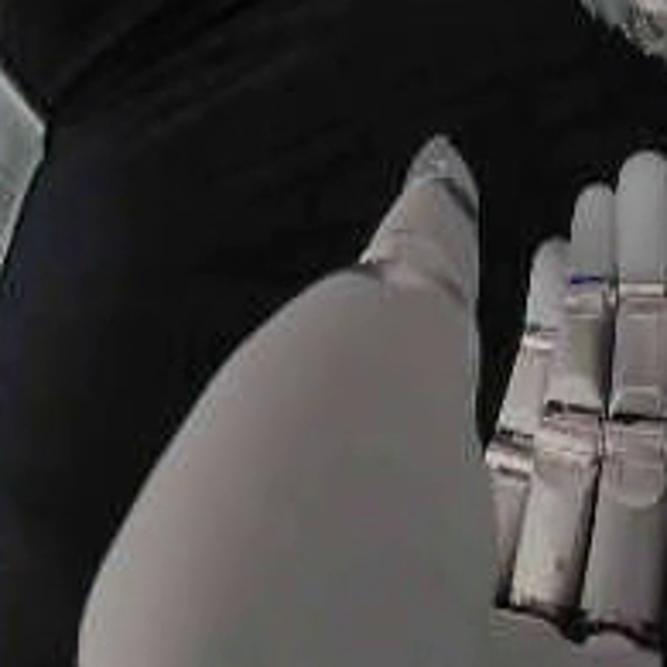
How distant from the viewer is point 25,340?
1.210 m

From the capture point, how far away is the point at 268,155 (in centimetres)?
109.3

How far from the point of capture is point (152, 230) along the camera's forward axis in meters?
1.152

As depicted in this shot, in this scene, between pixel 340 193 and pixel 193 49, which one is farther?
pixel 193 49

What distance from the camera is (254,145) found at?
112.7 centimetres

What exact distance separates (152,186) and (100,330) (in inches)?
13.61

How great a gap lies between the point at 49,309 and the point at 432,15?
1.212 meters

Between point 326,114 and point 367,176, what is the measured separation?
21.6 cm

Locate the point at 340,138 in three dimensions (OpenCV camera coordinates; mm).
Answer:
(10, -355, 1028)

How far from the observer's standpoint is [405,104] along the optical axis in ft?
3.244

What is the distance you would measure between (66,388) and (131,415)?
0.258 meters

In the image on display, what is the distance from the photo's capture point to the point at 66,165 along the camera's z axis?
1.474m

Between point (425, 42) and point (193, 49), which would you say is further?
point (193, 49)

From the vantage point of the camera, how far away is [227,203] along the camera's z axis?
1.082 metres

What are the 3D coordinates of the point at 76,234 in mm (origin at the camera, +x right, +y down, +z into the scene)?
(-772, -231, 1286)

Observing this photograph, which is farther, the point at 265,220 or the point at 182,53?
the point at 182,53

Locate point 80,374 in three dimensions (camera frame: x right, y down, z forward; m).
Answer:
(-0.624, 0.079, 1.067)

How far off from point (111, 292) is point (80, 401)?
233 millimetres

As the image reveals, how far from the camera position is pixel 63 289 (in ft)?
3.994

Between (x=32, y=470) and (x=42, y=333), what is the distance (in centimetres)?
31.7

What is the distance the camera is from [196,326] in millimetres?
978
